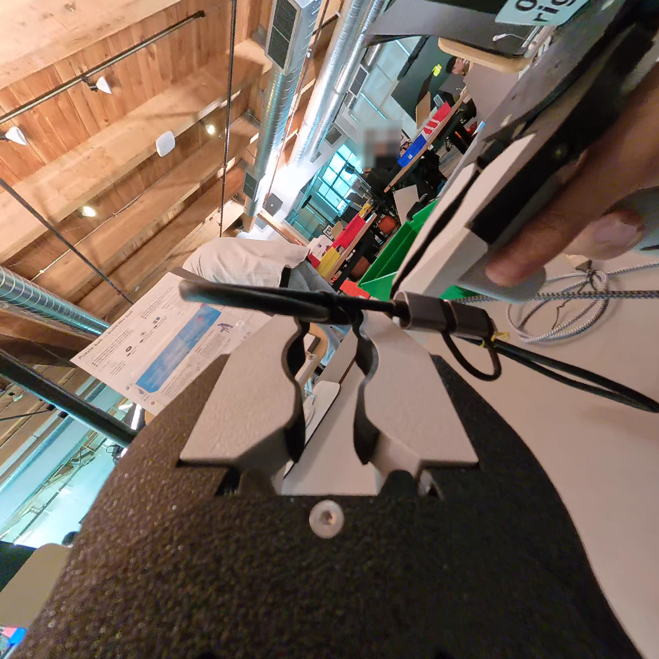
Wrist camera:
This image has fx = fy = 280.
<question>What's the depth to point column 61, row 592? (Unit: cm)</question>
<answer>~4 cm</answer>
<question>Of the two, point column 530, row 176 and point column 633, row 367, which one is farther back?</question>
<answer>Point column 633, row 367</answer>
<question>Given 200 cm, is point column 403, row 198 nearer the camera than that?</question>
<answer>No</answer>
